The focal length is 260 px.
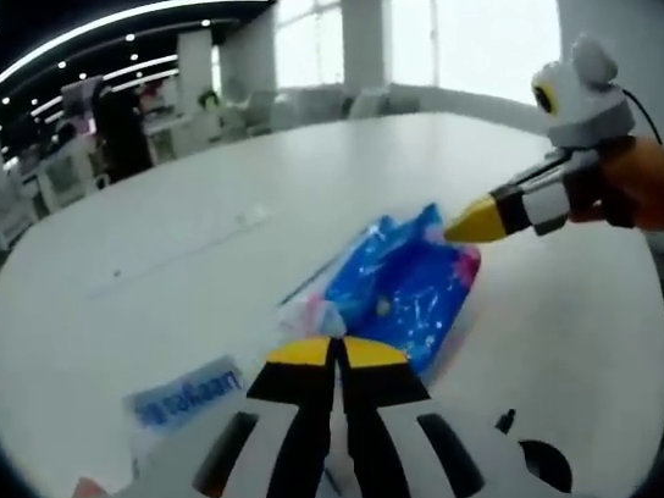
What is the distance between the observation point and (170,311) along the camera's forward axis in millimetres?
215

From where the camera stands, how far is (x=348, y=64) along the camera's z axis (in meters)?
2.455

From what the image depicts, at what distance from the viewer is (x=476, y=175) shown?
0.475 m

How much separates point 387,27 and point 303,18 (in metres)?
1.615

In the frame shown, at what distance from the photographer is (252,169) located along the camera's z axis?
552mm

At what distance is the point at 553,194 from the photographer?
0.375ft

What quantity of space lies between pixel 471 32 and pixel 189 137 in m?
2.988

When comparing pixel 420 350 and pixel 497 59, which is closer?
pixel 420 350

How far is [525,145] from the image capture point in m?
0.777

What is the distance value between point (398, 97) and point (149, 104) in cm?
510.8

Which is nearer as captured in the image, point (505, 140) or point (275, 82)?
point (505, 140)

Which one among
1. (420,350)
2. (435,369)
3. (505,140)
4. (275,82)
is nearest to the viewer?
(420,350)

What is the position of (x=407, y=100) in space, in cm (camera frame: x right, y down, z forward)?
(75.3, -146.3, 219.6)

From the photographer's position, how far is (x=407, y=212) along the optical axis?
1.154 feet

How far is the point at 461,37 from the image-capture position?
144.0 centimetres

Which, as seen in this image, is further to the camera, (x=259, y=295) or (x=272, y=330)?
(x=259, y=295)

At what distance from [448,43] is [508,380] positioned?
2534mm

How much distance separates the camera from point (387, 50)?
202.9 cm

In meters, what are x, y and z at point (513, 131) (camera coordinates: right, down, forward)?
(1.006, -0.626, 1.060)

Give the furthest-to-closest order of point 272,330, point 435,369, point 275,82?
point 275,82
point 272,330
point 435,369

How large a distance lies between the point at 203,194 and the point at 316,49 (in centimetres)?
344.8

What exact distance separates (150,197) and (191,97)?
5165 millimetres

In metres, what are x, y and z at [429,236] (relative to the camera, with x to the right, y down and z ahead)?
(0.074, -0.009, 0.187)
